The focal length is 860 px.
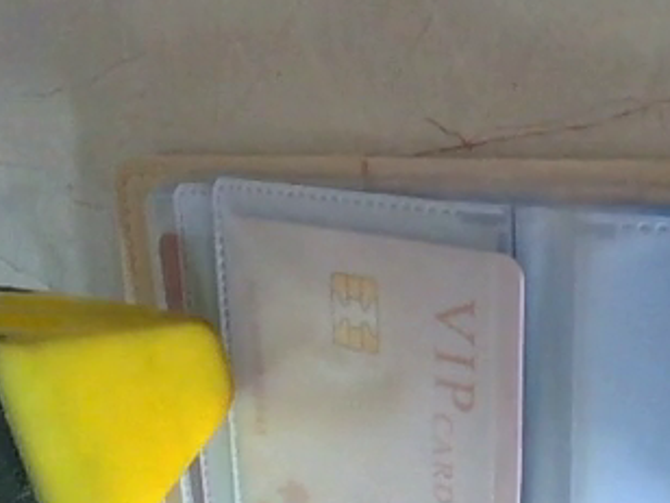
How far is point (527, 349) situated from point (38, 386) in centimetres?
6.2

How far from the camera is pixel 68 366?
0.373ft

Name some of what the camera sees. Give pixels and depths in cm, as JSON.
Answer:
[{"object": "white VIP card", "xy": [381, 384], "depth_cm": 13.0}]

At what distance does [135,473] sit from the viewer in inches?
4.75

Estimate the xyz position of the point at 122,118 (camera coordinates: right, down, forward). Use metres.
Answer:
(-0.039, -0.025, 0.167)

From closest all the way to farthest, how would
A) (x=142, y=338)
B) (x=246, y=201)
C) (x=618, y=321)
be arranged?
(x=618, y=321), (x=142, y=338), (x=246, y=201)

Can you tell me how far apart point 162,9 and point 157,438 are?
0.074 m

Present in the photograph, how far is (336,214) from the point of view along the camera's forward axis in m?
0.131

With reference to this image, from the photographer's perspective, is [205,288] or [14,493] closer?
[14,493]

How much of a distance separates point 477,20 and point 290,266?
0.163 feet

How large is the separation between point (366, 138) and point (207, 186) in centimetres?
3.8

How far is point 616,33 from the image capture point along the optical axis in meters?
0.100

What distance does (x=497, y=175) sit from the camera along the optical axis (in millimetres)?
115

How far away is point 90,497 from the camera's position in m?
0.114

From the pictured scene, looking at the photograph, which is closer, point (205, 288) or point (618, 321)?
point (618, 321)

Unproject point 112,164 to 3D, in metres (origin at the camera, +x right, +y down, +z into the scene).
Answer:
(-0.042, -0.017, 0.173)

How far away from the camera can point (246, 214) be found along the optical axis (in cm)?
14.6

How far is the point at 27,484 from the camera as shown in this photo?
0.362ft
